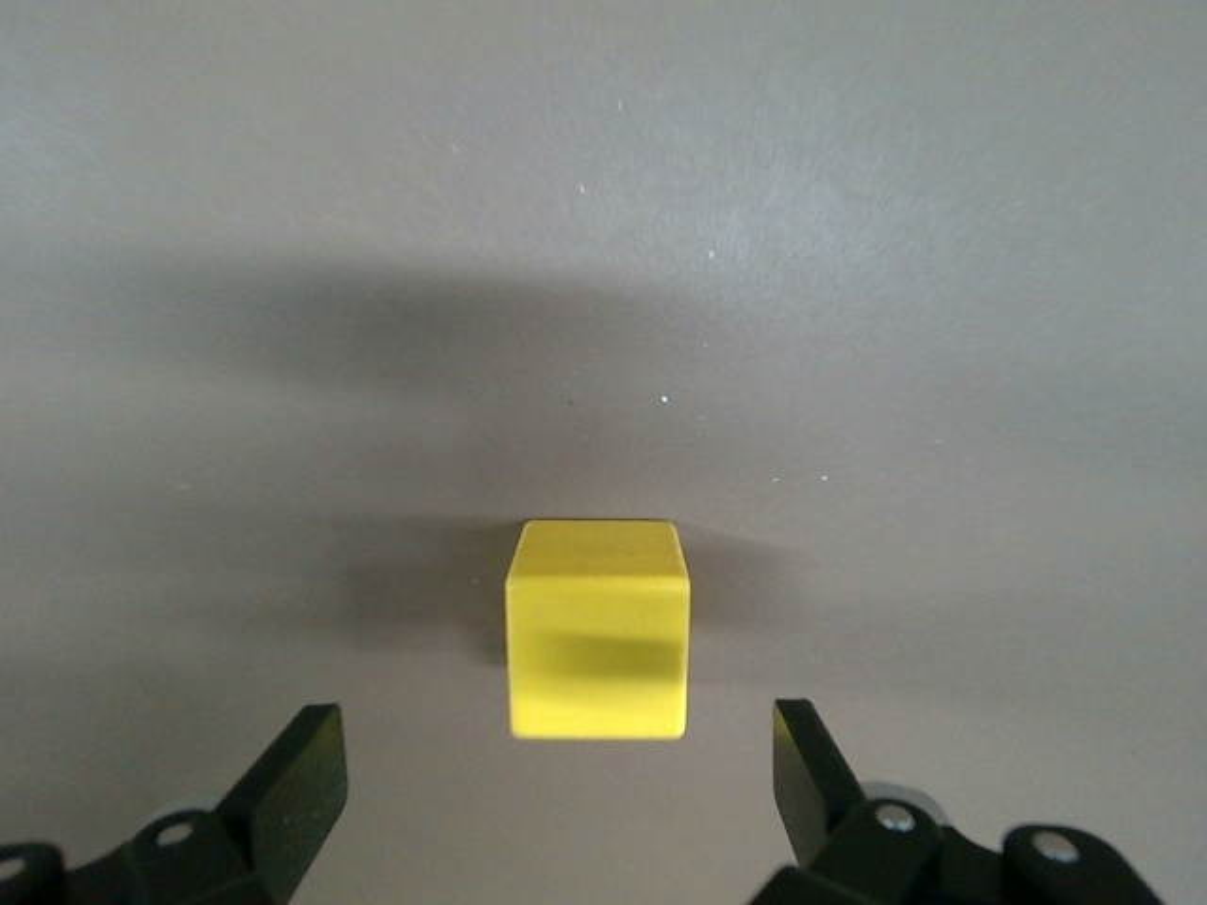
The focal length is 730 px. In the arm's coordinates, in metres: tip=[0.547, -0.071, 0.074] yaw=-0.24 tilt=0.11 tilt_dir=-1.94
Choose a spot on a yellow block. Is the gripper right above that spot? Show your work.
Yellow block: pixel (596, 589)
Spot straight below the gripper: (569, 642)
Gap right in the picture: about 0.008 m
Gap up in the picture: about 0.015 m
Picture right, in the arm's axes = (cos(yaw), sin(yaw)) = (cos(-0.24), sin(-0.24)) = (0.971, -0.238)
Picture up, in the arm's axes = (-sin(yaw), cos(yaw)) = (0.238, 0.971)
Move = gap right * picture right + gap up * picture up = 0.008 * (0.971, -0.238) + 0.015 * (0.238, 0.971) = (0.011, 0.013) m
Goal = tip + move = (0.547, -0.071) + (0.011, 0.013) = (0.558, -0.058) m
Distance to move = sqrt(0.011^2 + 0.013^2) = 0.017 m
Lined up (within 0.02 m)? 0.017 < 0.02, so yes
